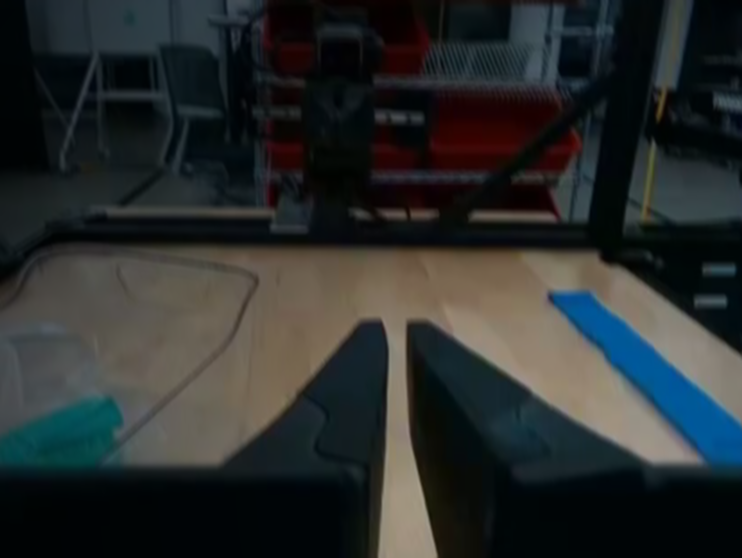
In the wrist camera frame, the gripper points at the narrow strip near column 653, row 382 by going down.
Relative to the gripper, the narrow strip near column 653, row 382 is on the right.
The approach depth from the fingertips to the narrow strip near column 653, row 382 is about 27.0 cm.
